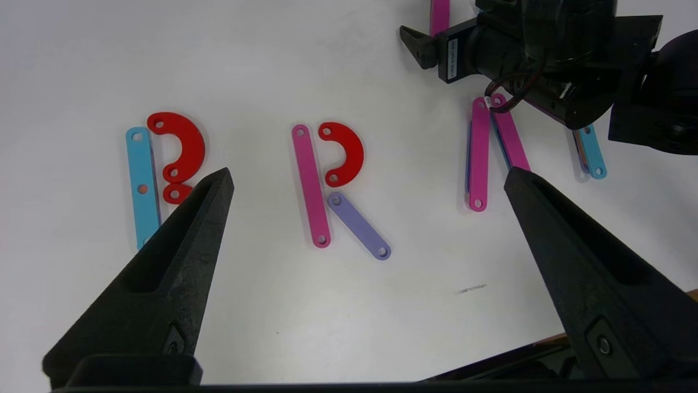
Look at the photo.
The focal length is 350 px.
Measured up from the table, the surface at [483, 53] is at 8.1 centimetres.
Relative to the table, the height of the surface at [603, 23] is 17.2 centimetres.
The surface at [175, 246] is 26.7 centimetres above the table.
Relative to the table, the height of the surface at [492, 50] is 9.0 centimetres.
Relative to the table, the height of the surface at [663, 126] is 15.8 centimetres.
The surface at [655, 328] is 30.4 centimetres above the table.
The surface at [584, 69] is 14.6 centimetres above the table.
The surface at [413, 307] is 0.0 centimetres above the table.
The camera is 36.2 centimetres above the table.
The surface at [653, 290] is 29.8 centimetres above the table.
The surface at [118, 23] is 0.0 centimetres above the table.
